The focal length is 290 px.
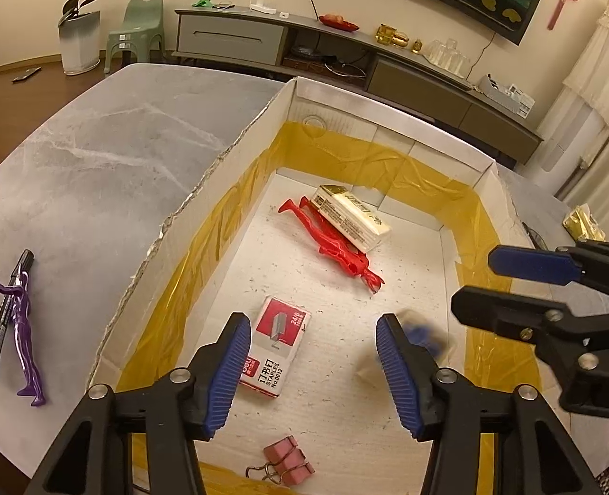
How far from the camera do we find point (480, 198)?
26.4 cm

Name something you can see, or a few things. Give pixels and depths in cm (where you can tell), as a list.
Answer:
- grey table (90, 145): 30.0 cm
- box (199, 207): 13.4 cm
- black marker (5, 321)

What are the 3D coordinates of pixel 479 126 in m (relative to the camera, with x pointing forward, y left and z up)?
(1.352, -1.006, 0.694)

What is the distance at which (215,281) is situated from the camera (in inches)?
8.45

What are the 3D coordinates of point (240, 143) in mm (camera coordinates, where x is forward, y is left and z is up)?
(158, 37, 60)

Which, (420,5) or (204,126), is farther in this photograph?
(420,5)

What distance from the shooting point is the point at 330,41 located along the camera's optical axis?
1428mm

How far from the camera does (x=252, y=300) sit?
23.2 centimetres

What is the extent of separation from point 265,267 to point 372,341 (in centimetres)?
11.2

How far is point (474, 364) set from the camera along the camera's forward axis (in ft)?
0.658

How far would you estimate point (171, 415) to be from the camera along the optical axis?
61 mm

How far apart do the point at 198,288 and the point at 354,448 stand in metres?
0.158

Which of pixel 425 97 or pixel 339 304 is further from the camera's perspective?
pixel 425 97

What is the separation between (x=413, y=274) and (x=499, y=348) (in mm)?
127

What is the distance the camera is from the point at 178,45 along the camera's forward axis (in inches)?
49.00

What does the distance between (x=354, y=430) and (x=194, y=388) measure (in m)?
0.159

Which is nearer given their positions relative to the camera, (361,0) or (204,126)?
(204,126)

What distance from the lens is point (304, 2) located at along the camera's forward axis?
1255 millimetres
